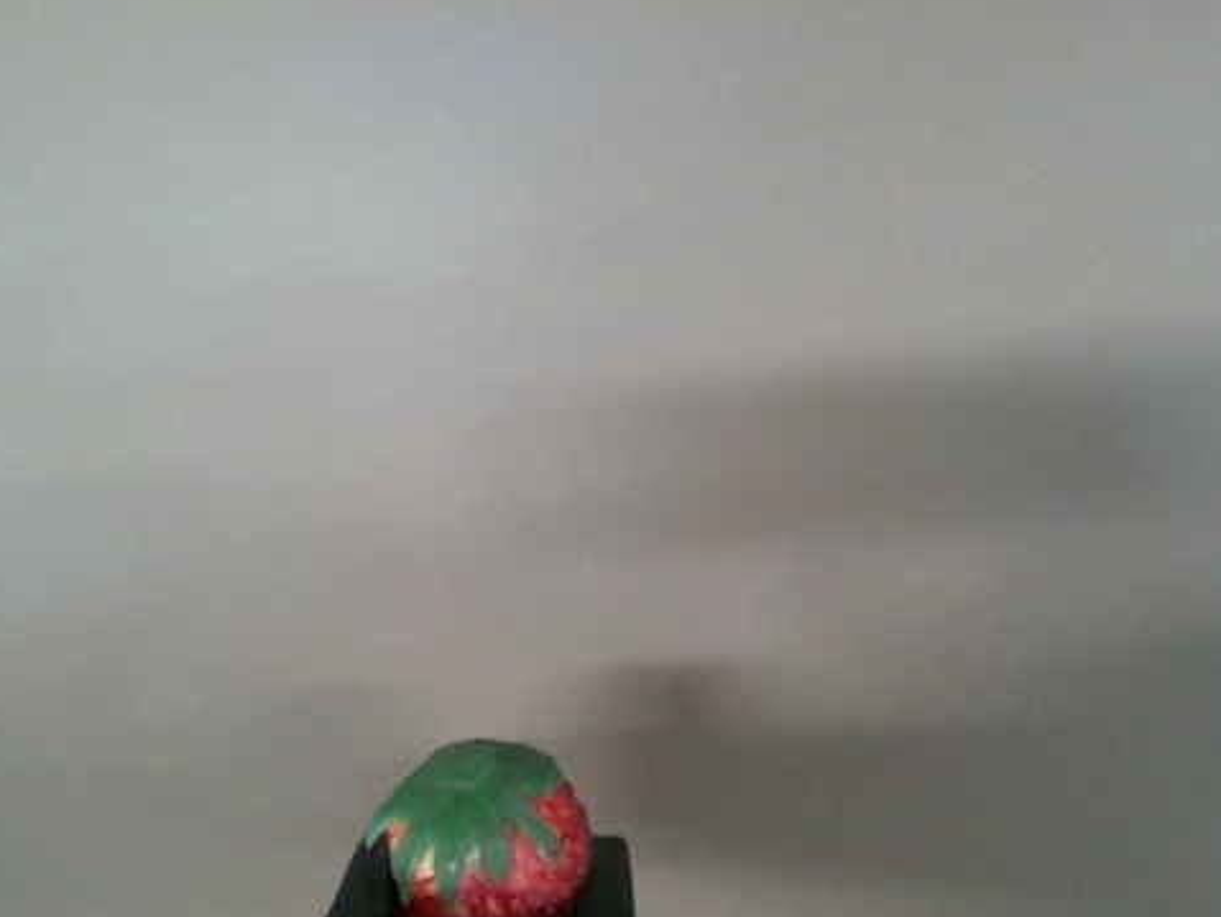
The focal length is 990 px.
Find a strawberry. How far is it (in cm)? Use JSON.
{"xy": [486, 826], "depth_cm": 13.6}
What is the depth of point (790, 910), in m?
0.216
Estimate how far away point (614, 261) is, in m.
0.192
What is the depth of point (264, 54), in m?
0.194
